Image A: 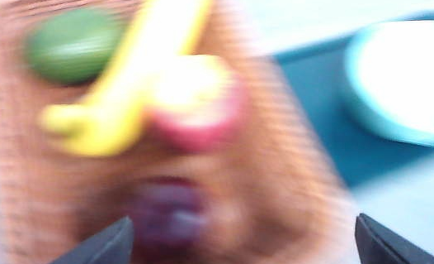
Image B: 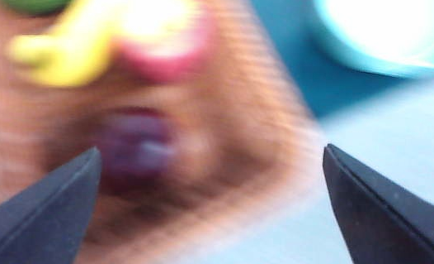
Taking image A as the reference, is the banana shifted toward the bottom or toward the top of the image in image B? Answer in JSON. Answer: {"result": "toward the top"}
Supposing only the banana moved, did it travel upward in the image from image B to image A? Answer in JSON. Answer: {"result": "no"}
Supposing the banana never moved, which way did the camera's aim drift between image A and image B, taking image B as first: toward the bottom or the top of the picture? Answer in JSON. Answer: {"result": "the top"}
